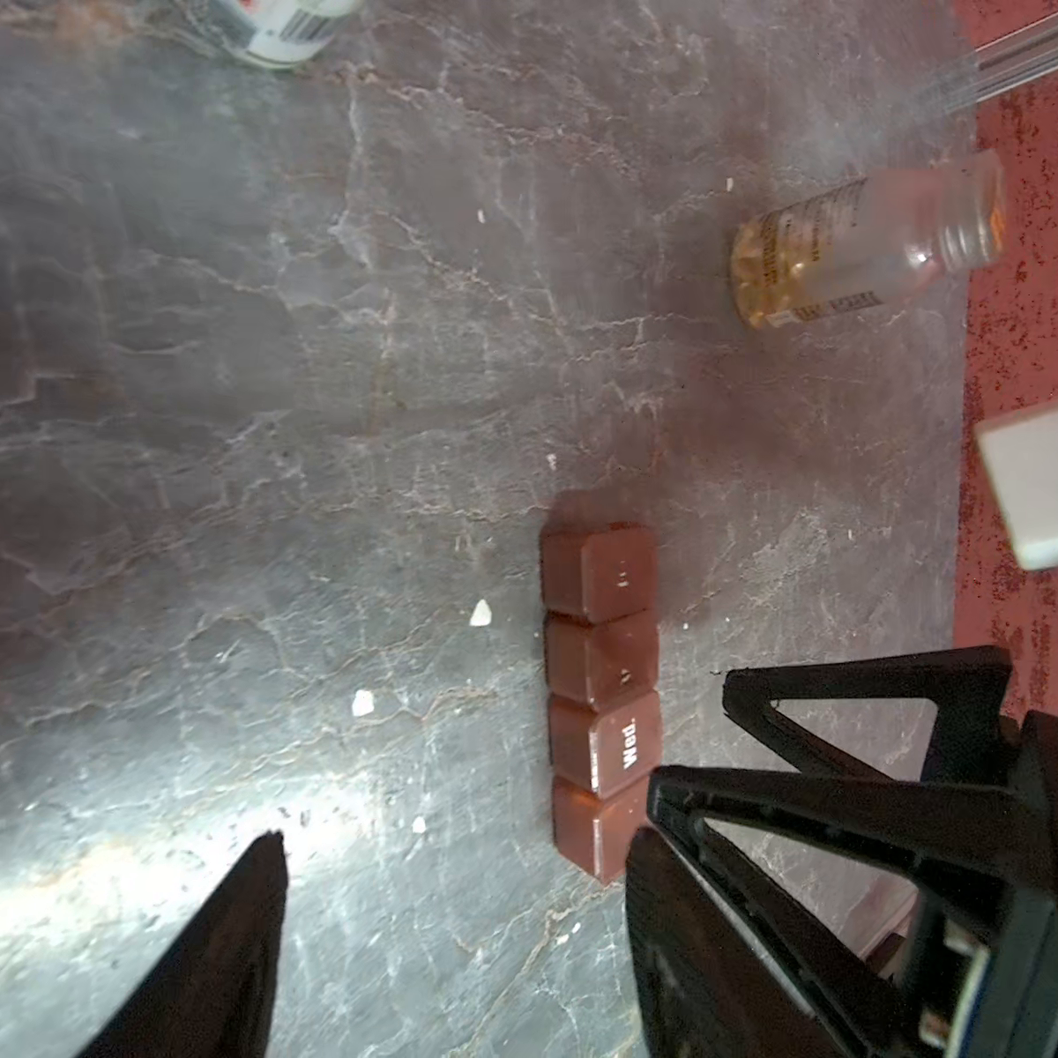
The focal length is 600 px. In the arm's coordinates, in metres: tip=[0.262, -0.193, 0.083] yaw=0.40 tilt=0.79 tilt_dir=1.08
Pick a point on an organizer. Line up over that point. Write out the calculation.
Organizer: at (600, 642)
Spot straight below the gripper: (266, 736)
Gap right in the image ≈ 0.106 m
Gap up in the image ≈ 0.014 m
Image right, in the arm's axes = (cos(yaw), sin(yaw)) = (cos(0.40), sin(0.40)) = (0.921, 0.389)
Image up, in the arm's axes = (-sin(yaw), cos(yaw)) = (-0.389, 0.921)
Move = gap right × image right + gap up × image up = 0.106 × (0.921, 0.389) + 0.014 × (-0.389, 0.921) = (0.092, 0.054) m
Target = tip + move = (0.262, -0.193) + (0.092, 0.054) = (0.354, -0.139) m
Length of the move = √(0.092² + 0.054²) = 0.107 m
Lined up before the move (within 0.02 m)? 0.107 ≥ 0.02, so no
